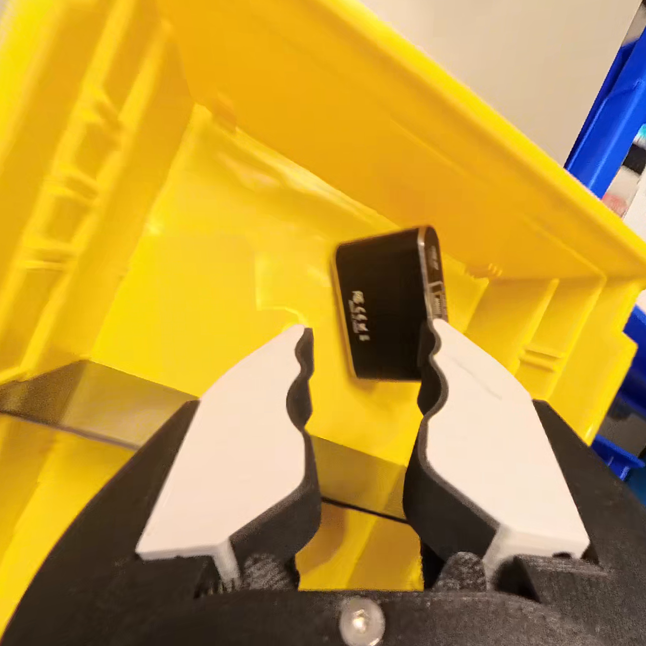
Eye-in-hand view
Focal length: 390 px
[request] For my depth test, please say which of point [490, 371] and point [361, 553] is the farther object.
[reply] My answer is point [361, 553].
[request] In three-dimensional space, how far apart are point [124, 500] and point [361, 553]?
[reply] About 21.0 cm.
[request] Which is nearer to the camera, would you say: point [609, 56] or point [141, 316]?
[reply] Closer: point [141, 316]
[request] What's the z-distance of point [191, 505] from the camera?
[reply] Somewhere near 7.0 cm.
[request] How far away from the viewer does point [438, 260] sit?
[reply] I'd say 17.3 cm.
[request] From the viewpoint of this shot, is point [124, 500] under 10 cm away? Write 1 for yes and 0 for no.
[reply] 1
